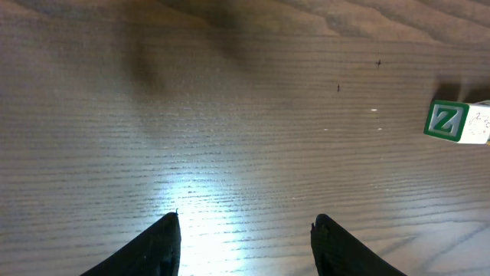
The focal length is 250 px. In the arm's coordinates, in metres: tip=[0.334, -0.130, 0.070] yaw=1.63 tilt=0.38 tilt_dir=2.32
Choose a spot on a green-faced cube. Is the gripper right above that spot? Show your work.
Green-faced cube: at (458, 119)
Where the gripper would land: (211, 163)
Offset right in the image ≈ 0.185 m
Offset up in the image ≈ 0.028 m
Image right, in the arm's axes = (cos(yaw), sin(yaw)) = (cos(1.63), sin(1.63)) = (-0.059, 0.998)
Image up, in the arm's axes = (-sin(yaw), cos(yaw)) = (-0.998, -0.059)
Move = offset right × image right + offset up × image up = 0.185 × (-0.059, 0.998) + 0.028 × (-0.998, -0.059) = (-0.039, 0.183) m
Target = tip + move = (0.334, -0.130) + (-0.039, 0.183) = (0.295, 0.053) m
Distance to move = √((-0.039)² + 0.183²) = 0.187 m
Lined up (within 0.02 m)? 0.187 ≥ 0.02, so no
